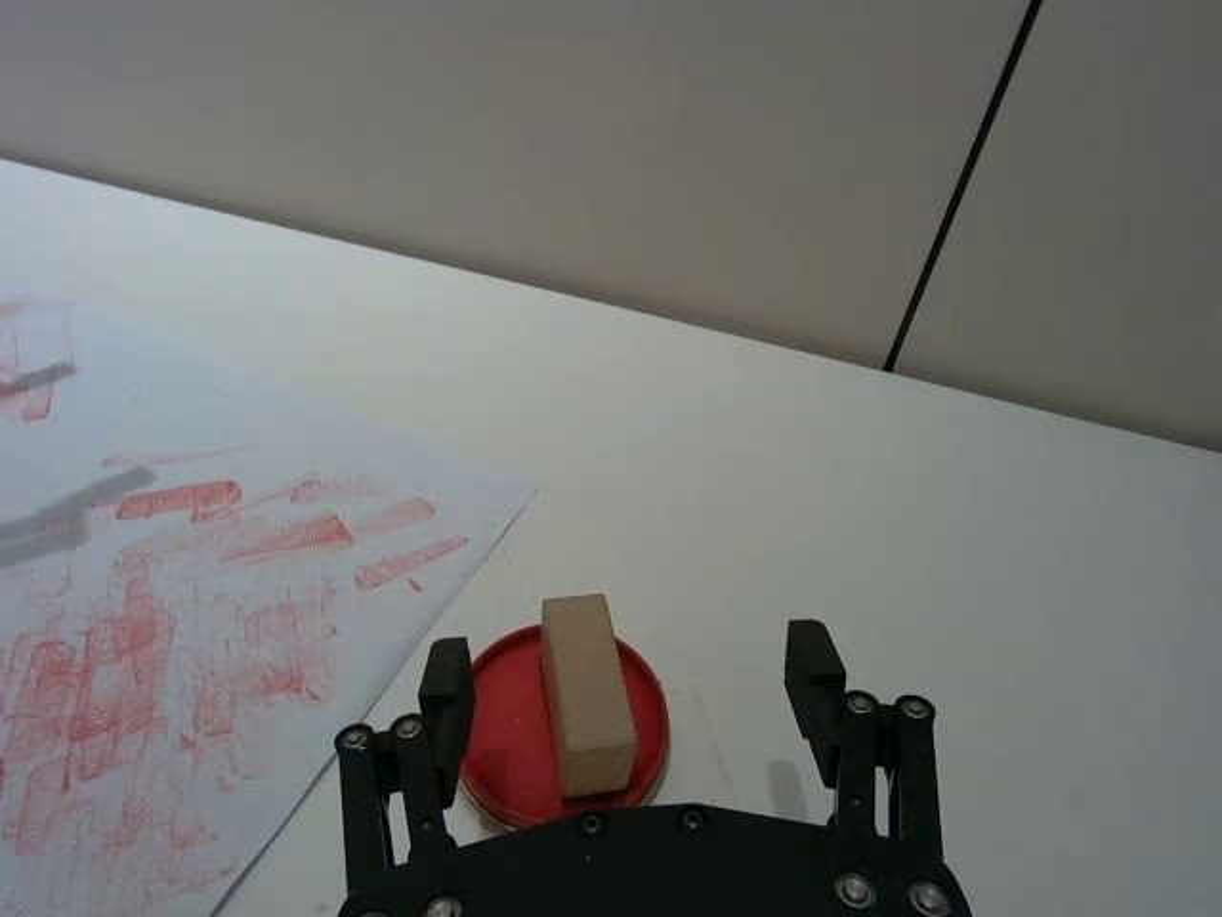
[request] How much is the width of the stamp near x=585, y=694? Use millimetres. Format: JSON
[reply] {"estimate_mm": 18}
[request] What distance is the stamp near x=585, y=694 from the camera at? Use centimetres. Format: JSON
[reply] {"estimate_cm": 18.6}
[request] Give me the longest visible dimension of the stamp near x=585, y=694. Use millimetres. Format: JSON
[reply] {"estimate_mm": 50}
